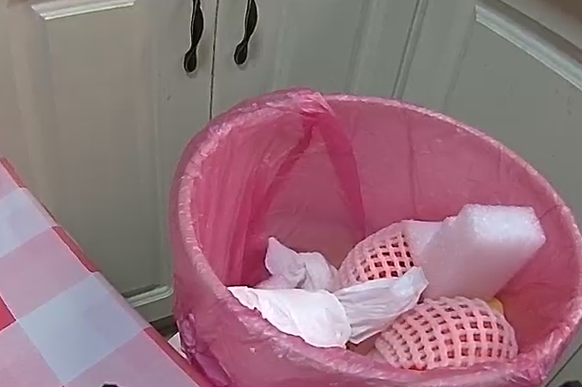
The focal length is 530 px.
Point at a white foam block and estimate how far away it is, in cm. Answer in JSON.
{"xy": [483, 245], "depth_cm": 29.4}
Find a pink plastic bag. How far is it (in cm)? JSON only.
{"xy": [308, 169], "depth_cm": 38.9}
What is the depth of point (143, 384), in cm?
25.8
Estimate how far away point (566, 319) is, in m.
0.247
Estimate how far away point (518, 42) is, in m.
0.573
